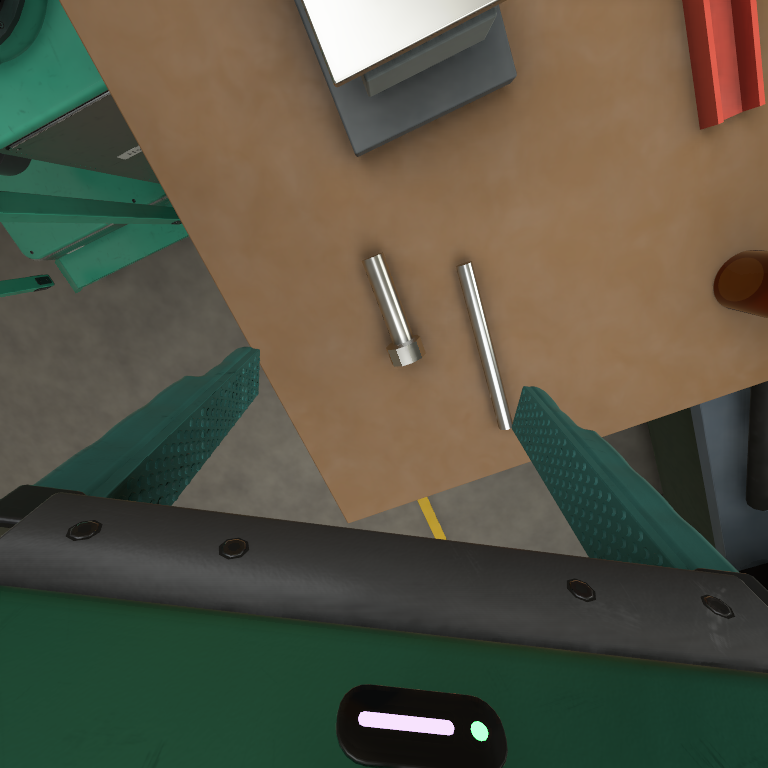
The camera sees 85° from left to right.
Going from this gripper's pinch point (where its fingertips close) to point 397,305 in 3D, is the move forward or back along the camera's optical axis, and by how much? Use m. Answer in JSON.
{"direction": "forward", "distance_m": 0.192}

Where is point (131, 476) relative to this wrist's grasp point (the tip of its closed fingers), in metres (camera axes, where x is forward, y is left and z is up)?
(-0.107, 0.064, -0.020)

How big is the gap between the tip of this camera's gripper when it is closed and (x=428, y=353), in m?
0.235

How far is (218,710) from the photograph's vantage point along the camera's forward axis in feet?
0.150

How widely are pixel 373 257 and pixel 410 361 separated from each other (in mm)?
102

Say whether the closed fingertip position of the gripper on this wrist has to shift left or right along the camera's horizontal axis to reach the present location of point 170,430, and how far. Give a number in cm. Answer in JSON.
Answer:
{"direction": "left", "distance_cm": 6.5}

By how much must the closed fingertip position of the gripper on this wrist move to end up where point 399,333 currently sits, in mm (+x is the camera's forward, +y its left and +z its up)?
(199, -12, 52)

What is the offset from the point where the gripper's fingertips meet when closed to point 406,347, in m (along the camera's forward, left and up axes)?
(0.189, -0.019, 0.038)

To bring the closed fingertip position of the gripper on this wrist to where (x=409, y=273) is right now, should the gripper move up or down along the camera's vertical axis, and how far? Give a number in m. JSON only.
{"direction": "up", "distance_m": 0.111}

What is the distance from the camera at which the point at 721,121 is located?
0.340 m

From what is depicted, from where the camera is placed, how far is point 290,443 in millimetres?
1487

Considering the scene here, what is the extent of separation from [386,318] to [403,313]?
0.017 metres

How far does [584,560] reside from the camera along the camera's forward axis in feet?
0.255

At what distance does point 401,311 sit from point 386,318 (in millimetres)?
16

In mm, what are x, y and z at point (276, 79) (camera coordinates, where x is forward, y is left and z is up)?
(353, 91, 257)

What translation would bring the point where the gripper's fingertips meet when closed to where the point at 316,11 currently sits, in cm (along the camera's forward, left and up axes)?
(3.4, 4.2, 21.9)

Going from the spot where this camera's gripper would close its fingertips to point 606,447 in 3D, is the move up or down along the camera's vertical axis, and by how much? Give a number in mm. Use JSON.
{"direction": "down", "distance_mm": 20}

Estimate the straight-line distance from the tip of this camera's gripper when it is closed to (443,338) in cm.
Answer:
23.5

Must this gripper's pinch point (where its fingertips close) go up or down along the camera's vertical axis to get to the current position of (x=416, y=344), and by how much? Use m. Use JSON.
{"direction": "up", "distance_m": 0.041}

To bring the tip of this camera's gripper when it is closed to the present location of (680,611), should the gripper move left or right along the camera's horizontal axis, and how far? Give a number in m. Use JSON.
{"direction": "right", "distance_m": 0.046}
